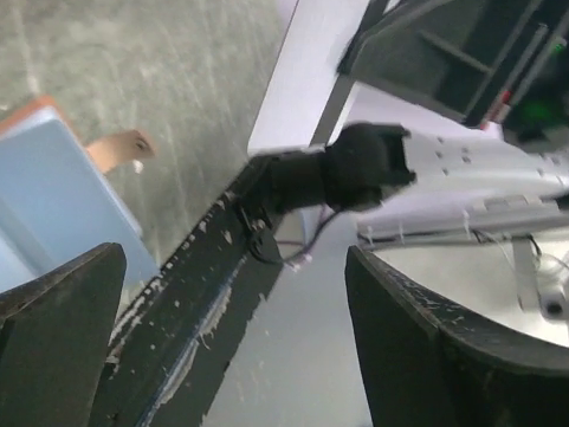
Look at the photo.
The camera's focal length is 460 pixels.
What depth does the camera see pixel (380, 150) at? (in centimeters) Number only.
46
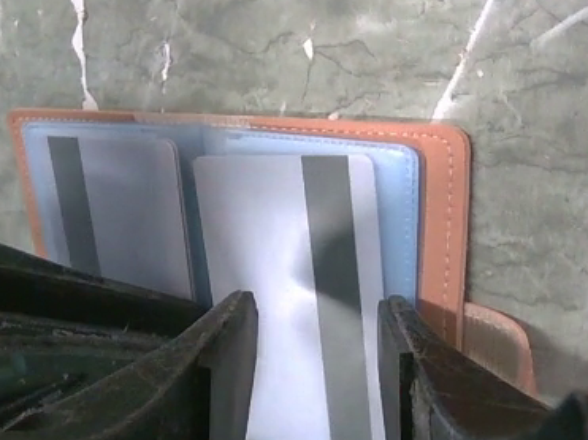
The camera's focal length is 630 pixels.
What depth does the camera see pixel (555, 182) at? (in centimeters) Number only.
13
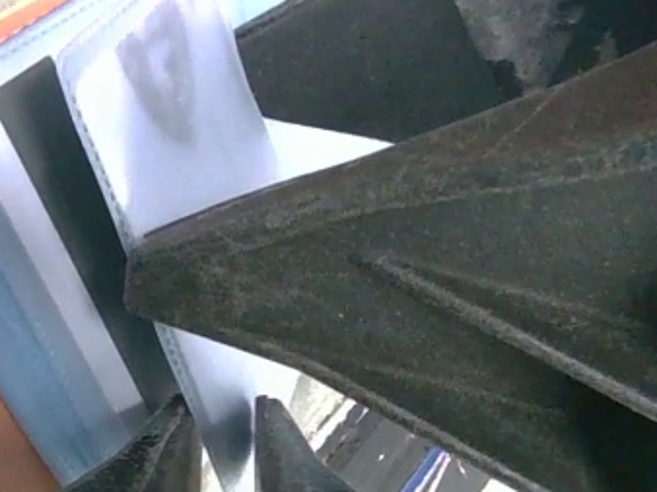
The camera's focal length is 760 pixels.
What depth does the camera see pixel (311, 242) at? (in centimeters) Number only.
10
